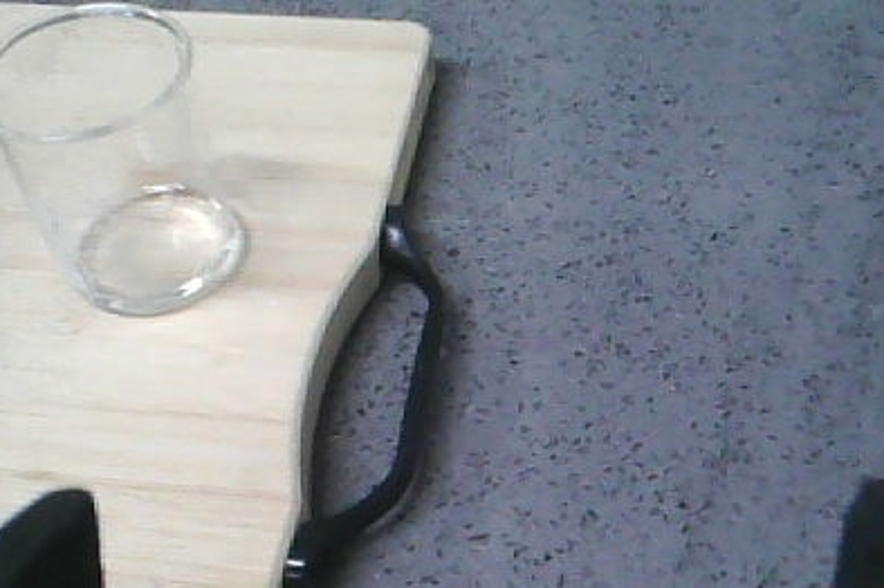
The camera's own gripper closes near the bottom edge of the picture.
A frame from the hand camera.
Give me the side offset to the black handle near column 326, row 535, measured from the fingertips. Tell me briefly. About 3.3 centimetres to the left.
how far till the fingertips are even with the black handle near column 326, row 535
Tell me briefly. About 9.7 centimetres, forward only.
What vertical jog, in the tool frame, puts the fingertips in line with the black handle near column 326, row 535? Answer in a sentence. Go 6.3 centimetres down.
